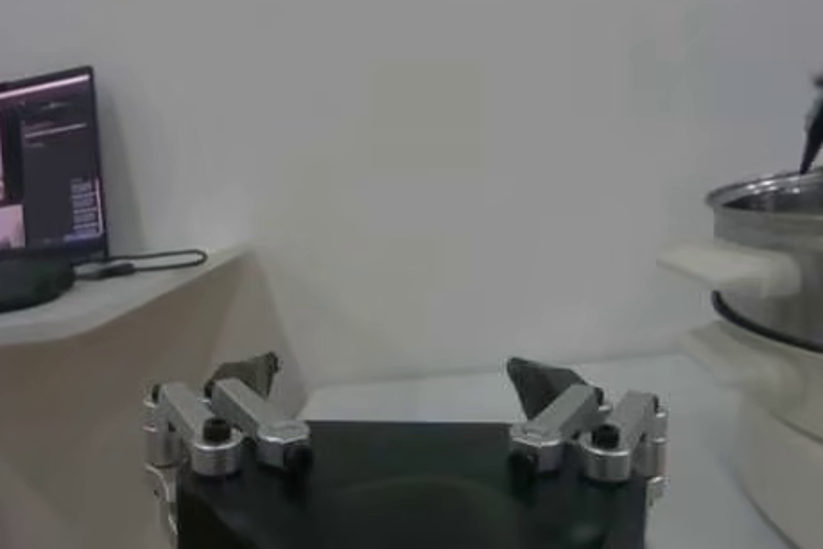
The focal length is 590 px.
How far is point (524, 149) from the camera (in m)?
0.694
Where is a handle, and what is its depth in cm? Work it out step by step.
Location: (737, 270)
Endpoints: (663, 256), (800, 281)
Size in the image = √((800 − 663)² + (281 − 256)²) = 139 px
Real size ≈ 8.3 cm
Distance from the camera = focal length × real size / size in the image = 590 × 8.3 / 139 = 35.2 cm
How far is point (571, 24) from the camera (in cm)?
66.7
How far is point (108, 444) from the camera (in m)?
0.849
